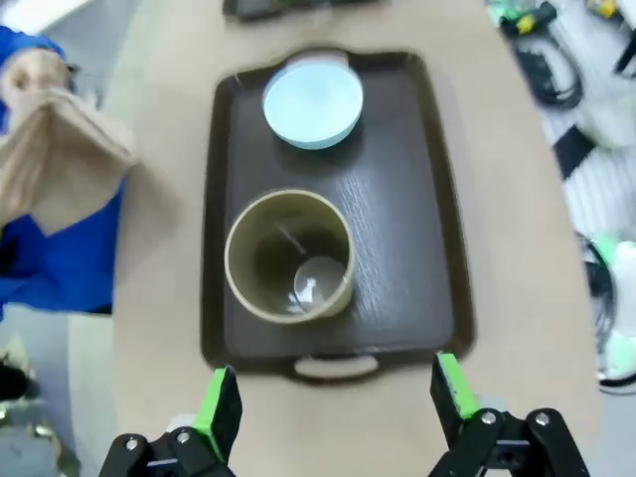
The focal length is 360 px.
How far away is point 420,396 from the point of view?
0.341 meters

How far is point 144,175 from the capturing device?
0.471 m

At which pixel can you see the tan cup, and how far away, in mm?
(289,256), 350 mm

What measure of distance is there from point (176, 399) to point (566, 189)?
668mm

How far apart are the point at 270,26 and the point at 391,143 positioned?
0.301 meters

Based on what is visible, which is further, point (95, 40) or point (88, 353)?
point (95, 40)

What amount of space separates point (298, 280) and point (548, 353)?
294 millimetres

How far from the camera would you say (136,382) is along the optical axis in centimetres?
39.2

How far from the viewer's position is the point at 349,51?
43.7 cm

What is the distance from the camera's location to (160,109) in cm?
50.0

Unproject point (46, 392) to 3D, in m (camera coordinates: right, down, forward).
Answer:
(-1.390, 0.762, 1.364)

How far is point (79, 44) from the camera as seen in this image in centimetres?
218.8

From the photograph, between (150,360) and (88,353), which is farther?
(88,353)

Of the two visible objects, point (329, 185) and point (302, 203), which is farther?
point (329, 185)

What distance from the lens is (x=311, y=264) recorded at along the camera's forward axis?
0.392 m

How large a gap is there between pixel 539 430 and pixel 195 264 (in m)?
0.403

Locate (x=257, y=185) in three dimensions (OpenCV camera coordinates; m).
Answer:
(-0.071, -0.071, 0.431)

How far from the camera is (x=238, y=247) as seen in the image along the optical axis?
9.84 inches
